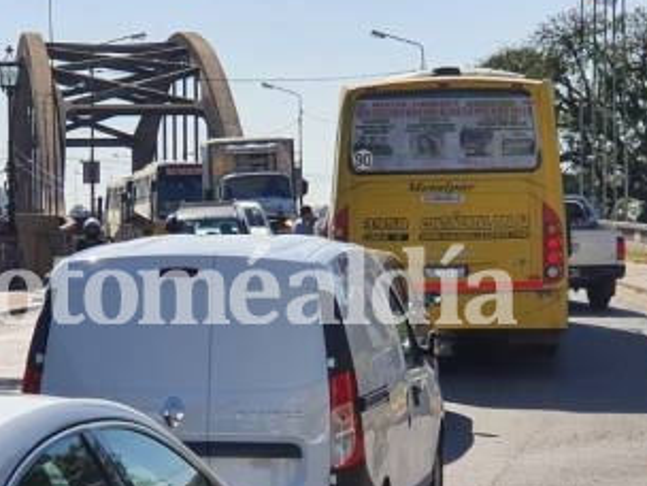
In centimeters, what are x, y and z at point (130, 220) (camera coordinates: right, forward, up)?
(-583, 5422, 68)

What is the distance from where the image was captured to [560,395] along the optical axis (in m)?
18.3

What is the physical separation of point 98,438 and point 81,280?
14.2 feet

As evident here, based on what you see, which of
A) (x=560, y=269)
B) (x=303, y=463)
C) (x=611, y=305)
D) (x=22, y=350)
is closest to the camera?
(x=303, y=463)

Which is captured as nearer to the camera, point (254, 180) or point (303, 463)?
point (303, 463)

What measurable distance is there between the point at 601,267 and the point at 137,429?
26.7 metres

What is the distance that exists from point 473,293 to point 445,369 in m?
1.45

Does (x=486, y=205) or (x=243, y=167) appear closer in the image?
(x=486, y=205)

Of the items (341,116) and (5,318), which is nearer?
(341,116)

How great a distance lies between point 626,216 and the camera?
8036 cm

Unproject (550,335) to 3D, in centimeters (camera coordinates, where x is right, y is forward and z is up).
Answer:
(243, 1965, -100)

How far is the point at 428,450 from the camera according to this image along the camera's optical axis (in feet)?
34.1

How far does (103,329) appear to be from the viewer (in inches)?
337

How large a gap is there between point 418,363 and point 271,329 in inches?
86.7

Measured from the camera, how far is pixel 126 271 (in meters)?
8.53

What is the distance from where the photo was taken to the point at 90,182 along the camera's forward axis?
70.7 metres

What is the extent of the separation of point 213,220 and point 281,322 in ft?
96.6

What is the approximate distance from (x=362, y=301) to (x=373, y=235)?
1054 cm

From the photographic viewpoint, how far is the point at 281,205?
52913 millimetres

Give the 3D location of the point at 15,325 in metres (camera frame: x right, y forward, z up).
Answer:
(-5.57, 32.18, -1.48)

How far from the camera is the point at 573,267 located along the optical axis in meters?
30.9

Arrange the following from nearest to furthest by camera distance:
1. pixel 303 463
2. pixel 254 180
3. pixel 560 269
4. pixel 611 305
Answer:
1. pixel 303 463
2. pixel 560 269
3. pixel 611 305
4. pixel 254 180

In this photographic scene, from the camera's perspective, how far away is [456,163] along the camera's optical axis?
63.8 ft
